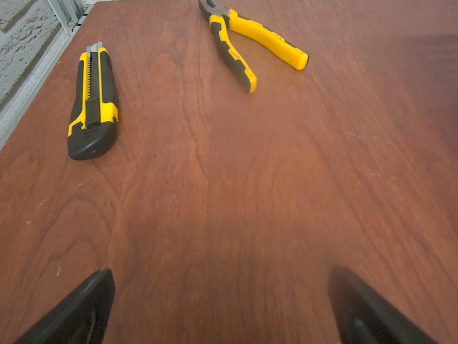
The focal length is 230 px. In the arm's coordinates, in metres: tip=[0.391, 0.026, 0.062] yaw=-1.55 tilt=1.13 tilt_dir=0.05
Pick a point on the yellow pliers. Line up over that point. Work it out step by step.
Yellow pliers: pixel (224, 18)
Where the gripper would land: (229, 293)
Offset right in the image ≈ 0.000 m
Offset up in the image ≈ 0.270 m
Image right, in the arm's axes = (cos(yaw), sin(yaw)) = (cos(-1.55), sin(-1.55)) = (0.021, -1.000)
Image up, in the arm's axes = (-sin(yaw), cos(yaw)) = (1.000, 0.021)
Move = offset right × image right + offset up × image up = 0.000 × (0.021, -1.000) + 0.270 × (1.000, 0.021) = (0.270, 0.006) m
Goal = tip + move = (0.391, 0.026) + (0.270, 0.006) = (0.661, 0.032) m
Length of the move = √(0.270² + 0.006²) = 0.270 m
Already lined up (within 0.02 m)? 0.270 ≥ 0.02, so no
